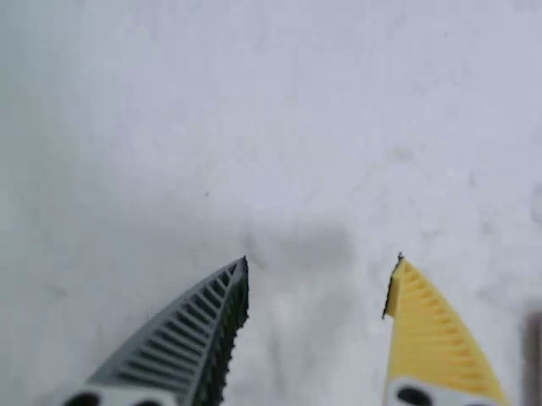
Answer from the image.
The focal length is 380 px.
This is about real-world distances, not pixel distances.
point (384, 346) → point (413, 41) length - 11 centimeters
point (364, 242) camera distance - 14 centimeters
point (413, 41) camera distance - 14 centimeters
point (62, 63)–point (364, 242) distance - 13 centimeters
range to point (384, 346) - 14 centimeters
